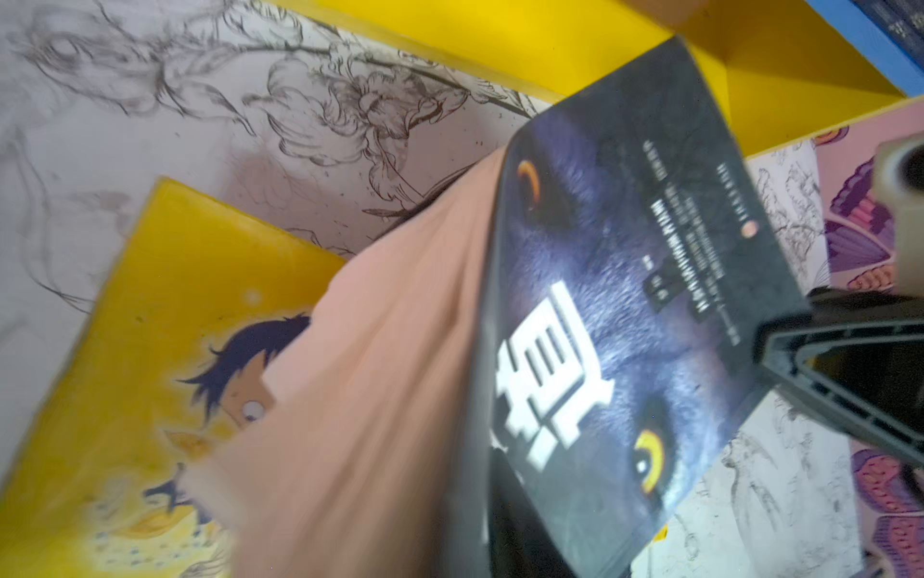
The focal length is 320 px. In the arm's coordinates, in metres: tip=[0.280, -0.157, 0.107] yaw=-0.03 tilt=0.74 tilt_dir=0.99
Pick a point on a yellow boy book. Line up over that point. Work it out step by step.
Yellow boy book: at (216, 285)
Going straight down, the gripper lands at: (441, 469)
Error right in the picture ≈ -0.066 m
Error up in the picture ≈ 0.053 m
Picture right, in the arm's axes = (cos(yaw), sin(yaw)) = (cos(-0.03), sin(-0.03)) = (1.000, -0.030)
Picture up, in the arm's axes = (-sin(yaw), cos(yaw)) = (0.030, 1.000)
Move = error right × picture right + error up × picture up = -0.066 × (1.000, -0.030) + 0.053 × (0.030, 1.000) = (-0.064, 0.055) m
Goal = tip + move = (0.280, -0.157) + (-0.064, 0.055) = (0.216, -0.102) m
Length of the move = √((-0.064)² + 0.055²) = 0.084 m
Lined up before moving (within 0.02 m)? 0.084 ≥ 0.02, so no
